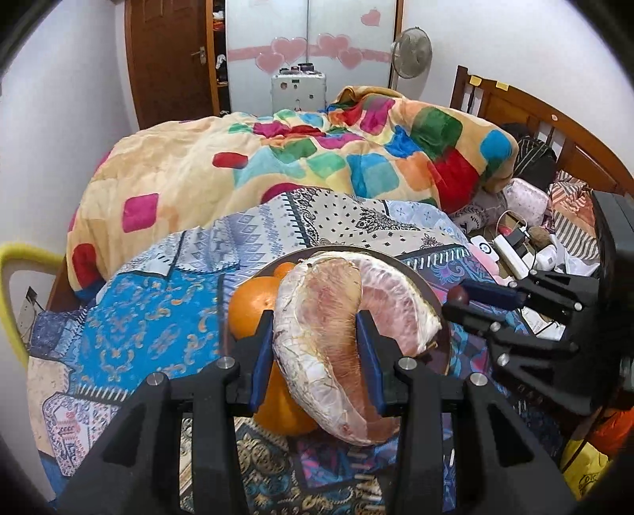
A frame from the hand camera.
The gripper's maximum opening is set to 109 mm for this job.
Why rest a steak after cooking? Resting helps the steak keep more of its juices when it is cut.
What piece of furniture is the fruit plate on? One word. Bed
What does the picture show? A plate of oranges and partly peeled pomelo sits on a bed with colorful patchwork covers, with black gripper jaws in front and a wardrobe and fan behind.
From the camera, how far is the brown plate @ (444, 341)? 18.0 centimetres
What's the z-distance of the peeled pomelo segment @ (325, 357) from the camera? 9.8 centimetres
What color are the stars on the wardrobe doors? The wardrobe doors have pink hearts on them, not stars.
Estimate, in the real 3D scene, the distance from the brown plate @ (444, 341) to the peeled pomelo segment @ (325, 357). 13.7 centimetres
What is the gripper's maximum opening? The gripper's maximum opening is 109 mm.
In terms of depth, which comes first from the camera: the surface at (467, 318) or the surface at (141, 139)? The surface at (467, 318)
